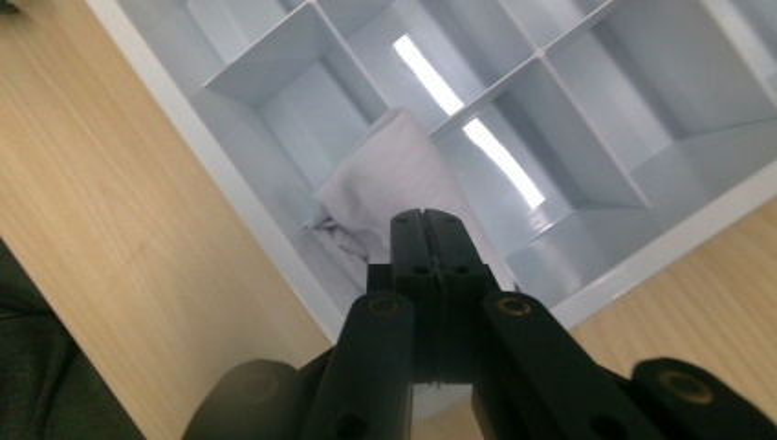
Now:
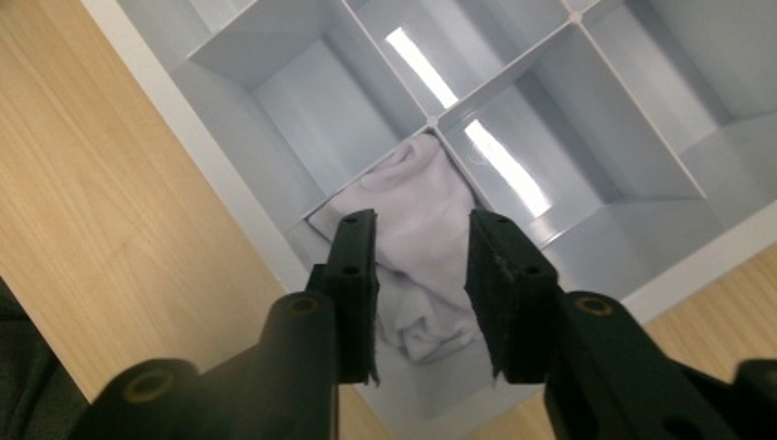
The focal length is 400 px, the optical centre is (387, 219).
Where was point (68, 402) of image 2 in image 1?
[87, 391]
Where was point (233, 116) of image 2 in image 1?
[244, 136]
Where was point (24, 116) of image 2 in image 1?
[49, 130]
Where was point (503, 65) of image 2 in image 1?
[483, 85]
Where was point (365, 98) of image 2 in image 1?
[360, 114]
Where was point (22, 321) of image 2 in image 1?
[40, 317]
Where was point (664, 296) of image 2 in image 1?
[607, 291]
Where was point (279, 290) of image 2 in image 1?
[283, 287]
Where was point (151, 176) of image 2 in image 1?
[165, 185]
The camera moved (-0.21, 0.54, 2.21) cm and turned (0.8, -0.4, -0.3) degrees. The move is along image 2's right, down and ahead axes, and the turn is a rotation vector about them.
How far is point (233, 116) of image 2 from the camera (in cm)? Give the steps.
In image 1: (244, 136)
Lens distortion: small
Without the rotation = (244, 136) rotated by (-0.8, 0.4, 0.3) degrees = (248, 141)
Disparity in y = 141 - 116 = 25 px
Pixels from centre = 141 - 219 = -78 px
Depth = (focal length * move down - pixels from centre * move ahead) / disparity = (400 * 0.54 - (-78) * 2.21) / 25 = (216 - (-172.38)) / 25 = 388.38 / 25 = 15.5 cm
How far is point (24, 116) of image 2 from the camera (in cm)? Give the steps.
In image 1: (49, 130)
Lens distortion: small
Without the rotation = (49, 130) rotated by (-0.8, 0.4, 0.3) degrees = (55, 135)
Disparity in x = 55 - 24 = 31 px
Pixels from centre = 55 - 387 = -332 px
Depth = (focal length * move right - pixels from centre * move ahead) / disparity = (400 * (-0.21) - (-332) * 2.21) / 31 = (-84 - (-733.72)) / 31 = 649.72 / 31 = 21.0 cm
